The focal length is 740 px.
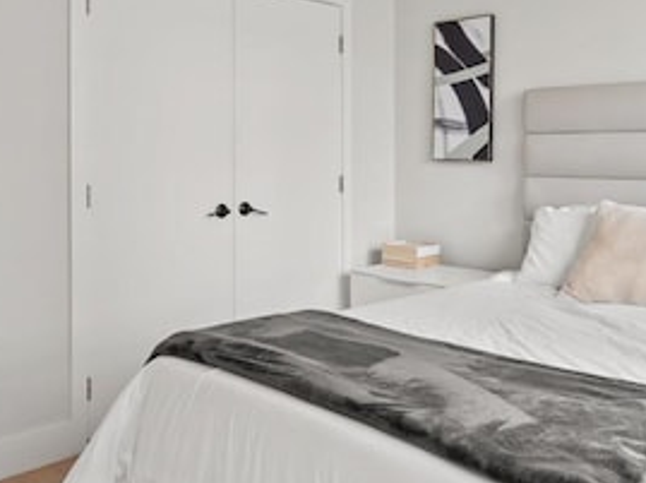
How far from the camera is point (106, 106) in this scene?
3.21m

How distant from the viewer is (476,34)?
3.81 metres

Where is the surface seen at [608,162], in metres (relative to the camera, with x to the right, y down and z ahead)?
(1.31, -0.36, 3.21)

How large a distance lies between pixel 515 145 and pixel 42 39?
2.22 m

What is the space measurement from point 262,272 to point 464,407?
242cm

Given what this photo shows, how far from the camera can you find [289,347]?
203 cm

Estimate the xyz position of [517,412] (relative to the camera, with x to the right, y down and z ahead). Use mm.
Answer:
(398, 342, 1487)

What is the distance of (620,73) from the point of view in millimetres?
3249

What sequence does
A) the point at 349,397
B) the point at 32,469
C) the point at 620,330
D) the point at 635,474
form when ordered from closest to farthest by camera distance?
the point at 635,474, the point at 349,397, the point at 620,330, the point at 32,469

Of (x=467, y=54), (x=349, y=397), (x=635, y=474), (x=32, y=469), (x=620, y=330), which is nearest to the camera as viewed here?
(x=635, y=474)

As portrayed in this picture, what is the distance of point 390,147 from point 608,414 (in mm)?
3051

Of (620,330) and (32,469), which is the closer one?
(620,330)

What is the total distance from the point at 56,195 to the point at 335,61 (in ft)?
5.42

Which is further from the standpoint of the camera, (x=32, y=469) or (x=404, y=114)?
(x=404, y=114)

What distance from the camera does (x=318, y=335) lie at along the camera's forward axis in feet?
7.04

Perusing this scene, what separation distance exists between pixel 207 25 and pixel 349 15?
3.02ft

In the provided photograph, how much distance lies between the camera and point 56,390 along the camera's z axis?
3.20 meters

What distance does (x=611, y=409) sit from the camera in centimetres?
149

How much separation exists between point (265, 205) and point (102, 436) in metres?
1.84

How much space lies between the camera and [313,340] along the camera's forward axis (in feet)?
6.88

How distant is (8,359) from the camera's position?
3.07 metres

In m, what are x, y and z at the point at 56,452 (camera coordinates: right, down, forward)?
(-1.04, 0.83, 3.22)

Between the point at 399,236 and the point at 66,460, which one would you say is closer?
the point at 66,460
